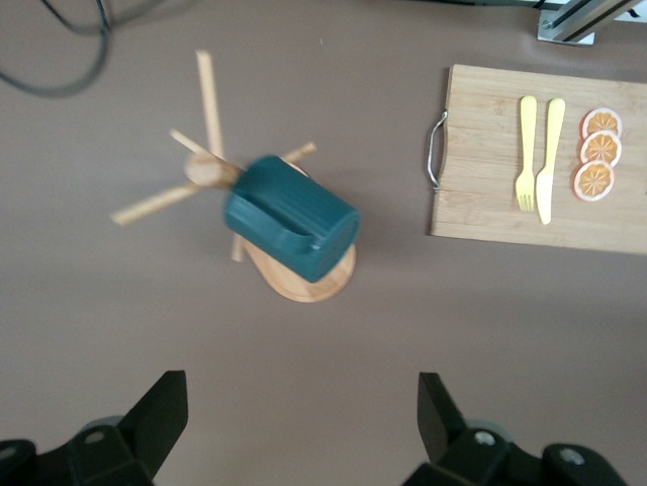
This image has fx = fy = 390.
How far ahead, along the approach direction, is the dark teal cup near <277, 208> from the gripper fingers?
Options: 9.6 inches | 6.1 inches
6.1 inches
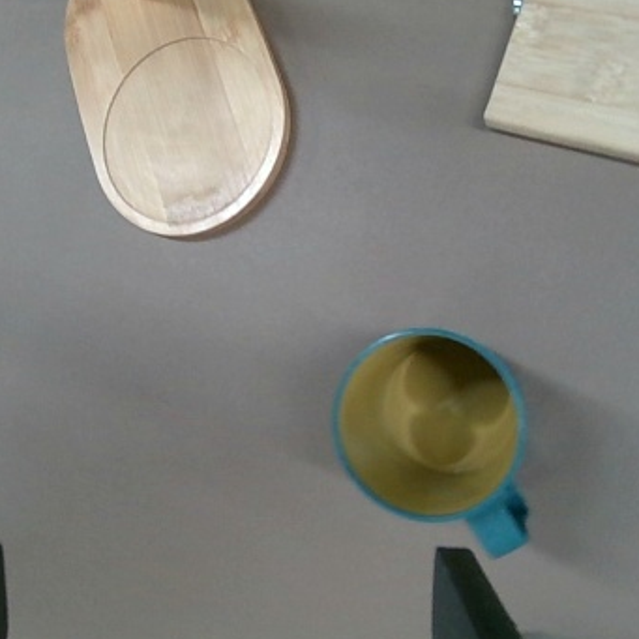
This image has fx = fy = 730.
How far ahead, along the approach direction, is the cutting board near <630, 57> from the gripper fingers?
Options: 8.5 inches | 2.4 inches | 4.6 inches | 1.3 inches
8.5 inches
